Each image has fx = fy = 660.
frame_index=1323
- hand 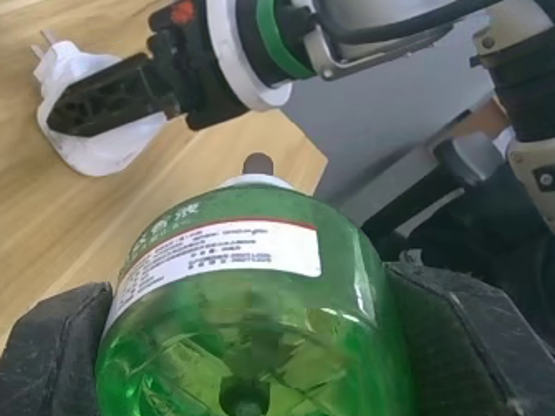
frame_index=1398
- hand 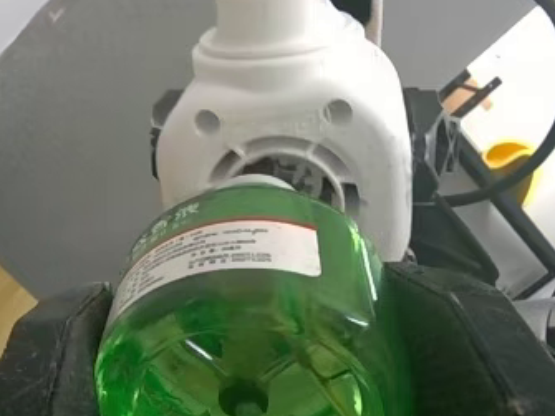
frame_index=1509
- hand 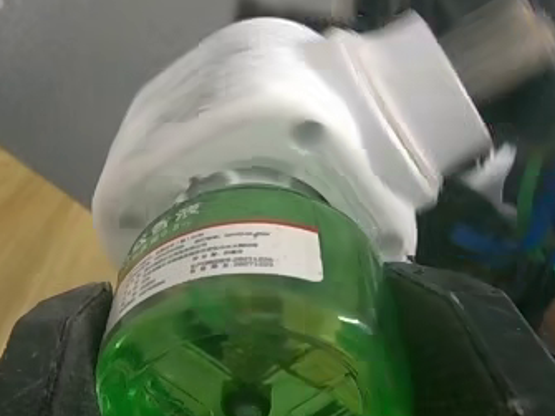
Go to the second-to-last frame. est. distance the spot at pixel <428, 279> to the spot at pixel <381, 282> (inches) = 0.3
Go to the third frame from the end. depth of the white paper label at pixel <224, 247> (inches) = 3.4
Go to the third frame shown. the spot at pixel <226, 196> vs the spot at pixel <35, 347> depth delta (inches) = 1.0
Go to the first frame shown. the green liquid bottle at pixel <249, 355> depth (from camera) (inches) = 3.2
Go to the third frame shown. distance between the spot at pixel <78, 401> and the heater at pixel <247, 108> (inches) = 2.1
